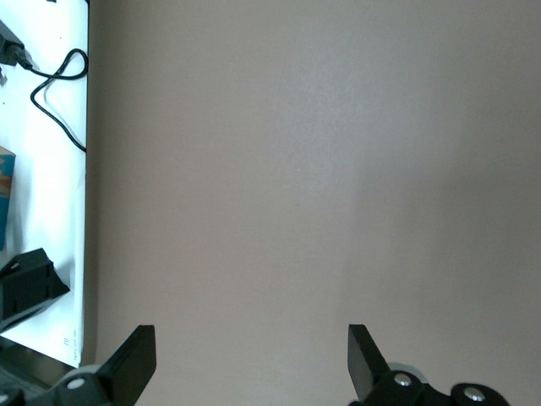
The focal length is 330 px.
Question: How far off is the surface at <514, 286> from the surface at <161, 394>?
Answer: My estimate is 56.2 centimetres.

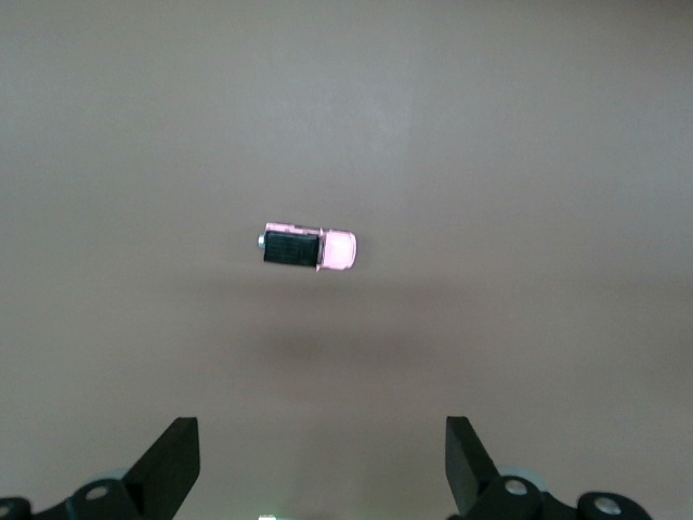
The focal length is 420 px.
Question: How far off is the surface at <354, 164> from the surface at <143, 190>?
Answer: My estimate is 29.5 centimetres.

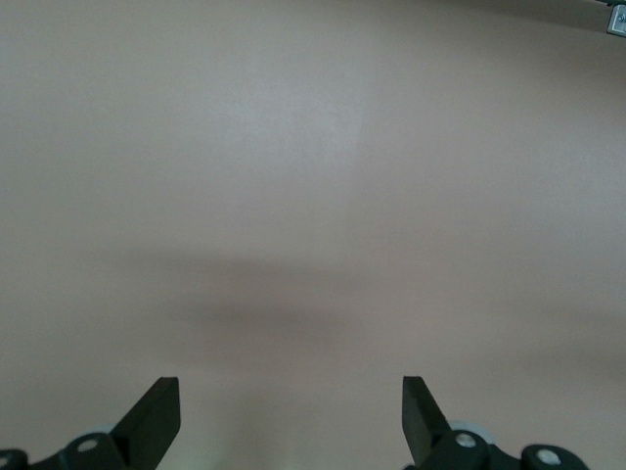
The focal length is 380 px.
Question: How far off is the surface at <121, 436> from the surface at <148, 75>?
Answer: My estimate is 57.6 centimetres.

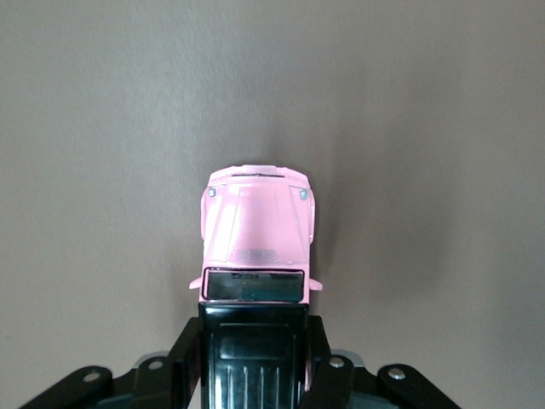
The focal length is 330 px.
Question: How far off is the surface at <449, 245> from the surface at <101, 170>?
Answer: My estimate is 18.3 centimetres.

